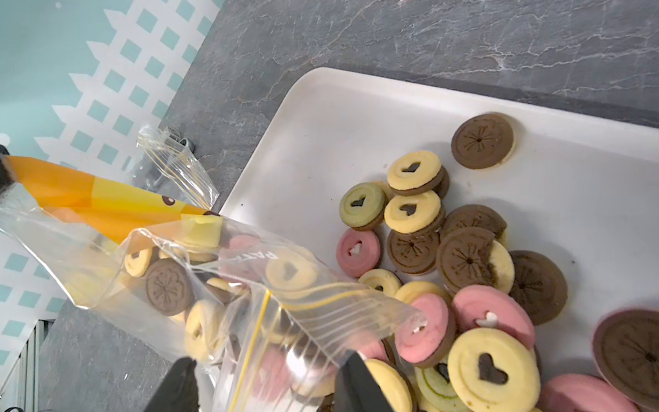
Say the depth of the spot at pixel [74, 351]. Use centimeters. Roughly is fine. 48 cm
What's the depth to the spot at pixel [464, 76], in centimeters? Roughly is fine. 25 cm
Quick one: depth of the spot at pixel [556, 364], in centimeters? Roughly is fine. 18 cm
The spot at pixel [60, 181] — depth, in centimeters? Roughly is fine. 14 cm
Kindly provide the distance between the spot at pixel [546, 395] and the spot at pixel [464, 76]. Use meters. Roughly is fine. 0.17 m
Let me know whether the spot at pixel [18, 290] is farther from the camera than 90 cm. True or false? false
